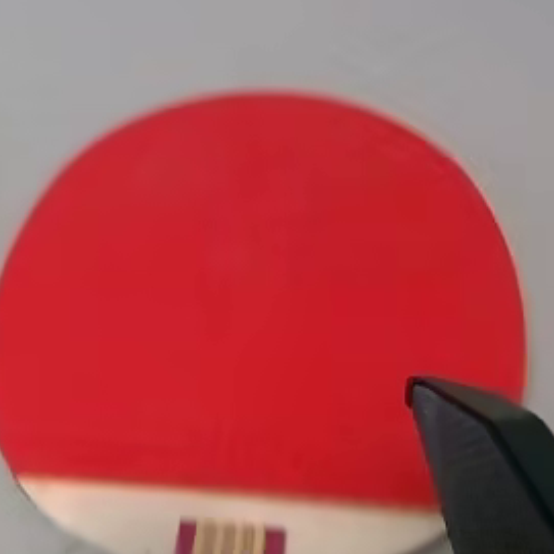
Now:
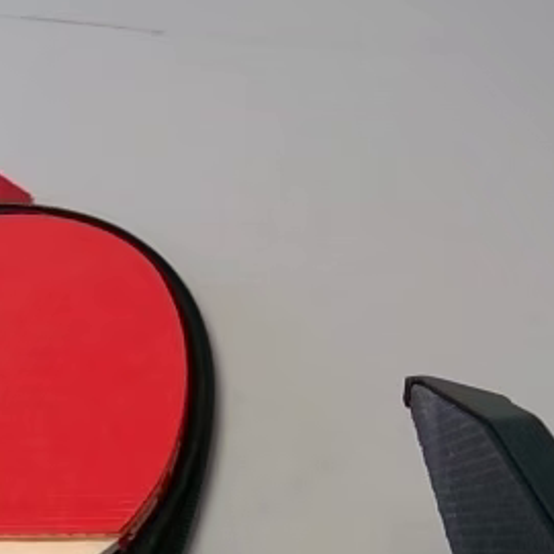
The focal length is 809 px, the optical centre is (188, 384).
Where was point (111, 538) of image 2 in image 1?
moved
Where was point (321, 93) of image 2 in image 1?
out of view
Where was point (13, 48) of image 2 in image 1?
out of view
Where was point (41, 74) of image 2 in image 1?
out of view
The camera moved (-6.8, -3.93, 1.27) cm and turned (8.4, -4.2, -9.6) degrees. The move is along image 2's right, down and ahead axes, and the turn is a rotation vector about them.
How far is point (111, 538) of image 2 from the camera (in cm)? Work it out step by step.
Match in image 1: it moved, so can't triangulate
Depth by eye ~ 20.7 cm
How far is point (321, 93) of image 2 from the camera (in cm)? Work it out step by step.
Match in image 1: out of view, so can't triangulate
Depth by eye ~ 32.0 cm
